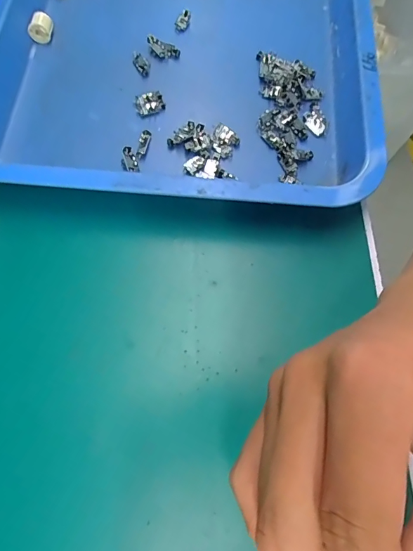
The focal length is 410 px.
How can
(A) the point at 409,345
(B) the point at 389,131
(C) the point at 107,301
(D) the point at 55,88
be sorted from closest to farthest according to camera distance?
(A) the point at 409,345 < (C) the point at 107,301 < (D) the point at 55,88 < (B) the point at 389,131

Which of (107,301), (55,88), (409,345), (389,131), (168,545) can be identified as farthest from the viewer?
(389,131)

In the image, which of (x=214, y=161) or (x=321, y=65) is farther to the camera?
(x=321, y=65)

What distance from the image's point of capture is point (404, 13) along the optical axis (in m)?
1.198

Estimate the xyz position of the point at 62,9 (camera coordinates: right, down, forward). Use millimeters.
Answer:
(-146, -271, 413)

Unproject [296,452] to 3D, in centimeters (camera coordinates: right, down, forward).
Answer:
(2.8, 5.6, 12.7)

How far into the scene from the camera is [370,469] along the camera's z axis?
10.6cm

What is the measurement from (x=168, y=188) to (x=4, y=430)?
0.207 metres

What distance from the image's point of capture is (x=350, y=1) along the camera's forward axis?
38.4 cm

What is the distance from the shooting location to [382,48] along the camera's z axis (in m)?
1.155

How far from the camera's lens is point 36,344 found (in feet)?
1.034

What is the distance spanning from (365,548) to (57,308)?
28.0 centimetres

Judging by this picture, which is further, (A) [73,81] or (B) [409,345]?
(A) [73,81]

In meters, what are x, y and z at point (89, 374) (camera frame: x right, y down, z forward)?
(-0.092, 0.078, 0.321)

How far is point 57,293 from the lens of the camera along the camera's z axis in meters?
0.328

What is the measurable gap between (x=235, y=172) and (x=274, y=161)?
0.036 metres

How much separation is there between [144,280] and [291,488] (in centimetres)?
24.2

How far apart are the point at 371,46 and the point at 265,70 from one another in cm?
9.2

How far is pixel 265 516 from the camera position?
0.400 feet

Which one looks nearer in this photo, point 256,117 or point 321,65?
point 256,117

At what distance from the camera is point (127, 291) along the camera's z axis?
341 mm

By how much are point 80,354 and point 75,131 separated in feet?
0.638

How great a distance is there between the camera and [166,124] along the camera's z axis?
356 millimetres
